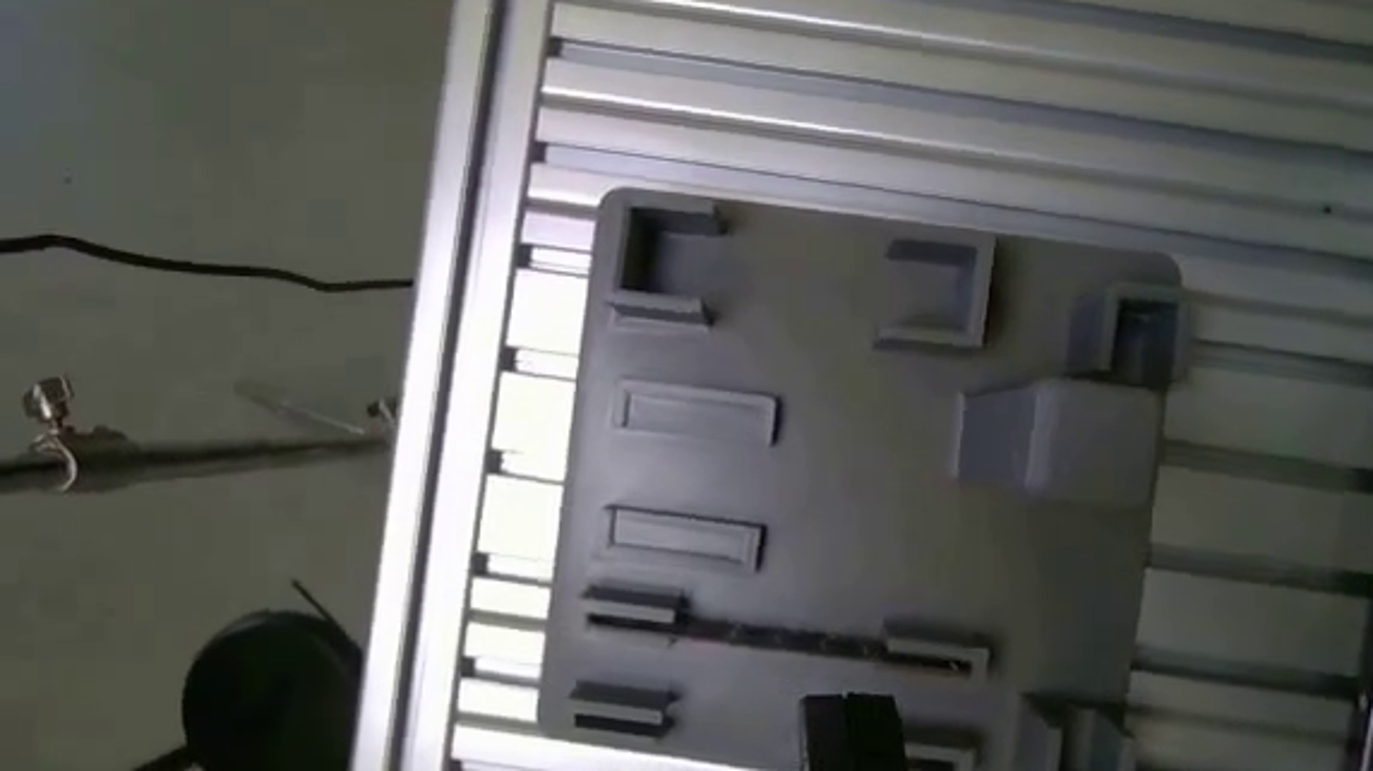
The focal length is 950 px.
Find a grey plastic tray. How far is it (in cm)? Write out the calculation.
Pixel: (846, 479)
Edge pixels: (570, 462), (1146, 535)
Apparent size = √((1146 - 570)² + (535 - 462)²) = 581 px
True size ≈ 21.4 cm
Distance from the camera = focal length × true size / apparent size = 950 × 21.4 / 581 = 35.0 cm
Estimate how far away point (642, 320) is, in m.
0.35
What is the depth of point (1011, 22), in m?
0.35
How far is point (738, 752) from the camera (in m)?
0.35
